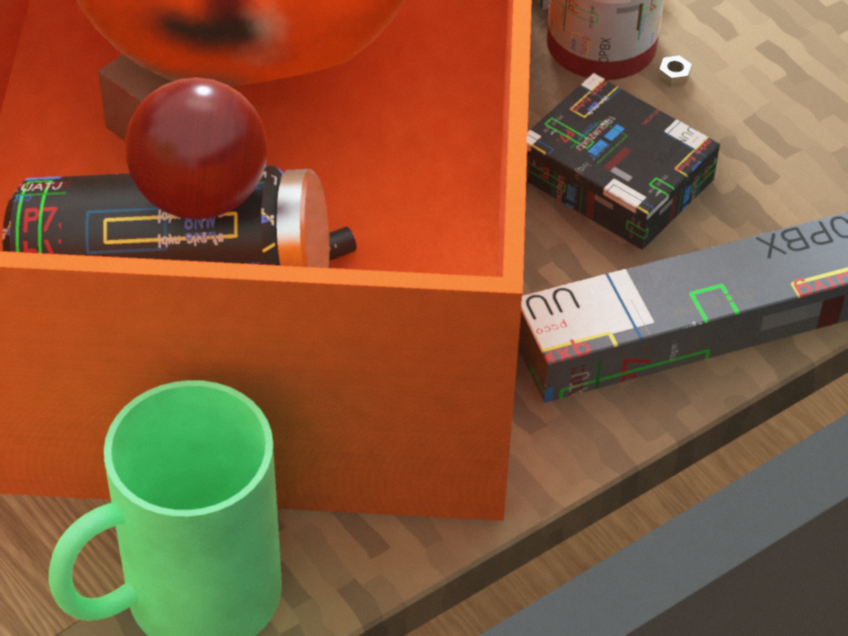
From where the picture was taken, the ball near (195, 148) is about 961mm away.
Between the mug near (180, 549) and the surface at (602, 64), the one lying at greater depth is the surface at (602, 64).
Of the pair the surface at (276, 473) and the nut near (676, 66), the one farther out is the nut near (676, 66).
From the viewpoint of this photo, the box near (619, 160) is 1137mm away.
